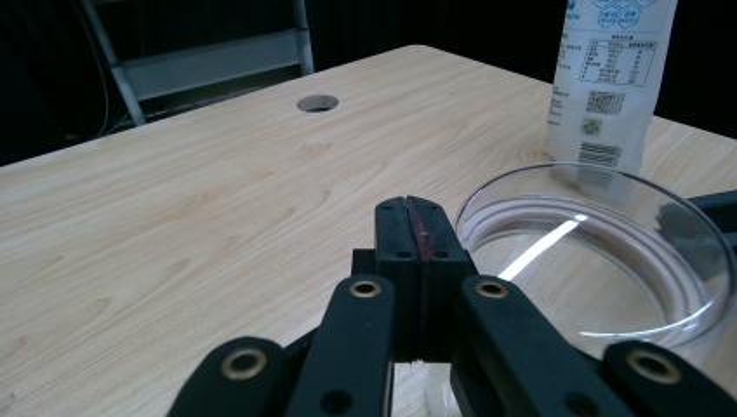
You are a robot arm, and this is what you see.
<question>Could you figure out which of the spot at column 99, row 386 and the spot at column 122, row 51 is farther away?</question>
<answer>The spot at column 122, row 51</answer>
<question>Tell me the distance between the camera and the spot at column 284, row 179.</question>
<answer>32.7 centimetres</answer>
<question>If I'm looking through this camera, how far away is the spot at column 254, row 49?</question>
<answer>154.5 centimetres</answer>
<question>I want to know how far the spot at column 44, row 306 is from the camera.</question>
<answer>23.0 centimetres</answer>
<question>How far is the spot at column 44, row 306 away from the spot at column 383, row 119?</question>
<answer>32.2 centimetres</answer>
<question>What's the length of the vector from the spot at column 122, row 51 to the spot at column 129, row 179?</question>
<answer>130.4 centimetres</answer>
